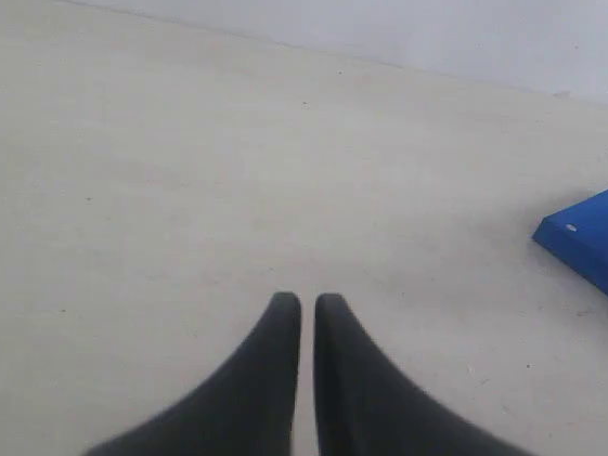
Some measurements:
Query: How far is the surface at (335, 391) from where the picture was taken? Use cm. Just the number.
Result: 7.9
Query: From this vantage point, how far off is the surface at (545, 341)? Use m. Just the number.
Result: 0.338
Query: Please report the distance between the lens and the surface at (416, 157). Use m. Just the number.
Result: 0.481
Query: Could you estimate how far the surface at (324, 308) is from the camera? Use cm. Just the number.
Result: 10.7
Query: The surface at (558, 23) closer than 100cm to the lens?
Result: Yes.
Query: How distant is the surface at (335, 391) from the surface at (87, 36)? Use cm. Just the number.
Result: 57.3
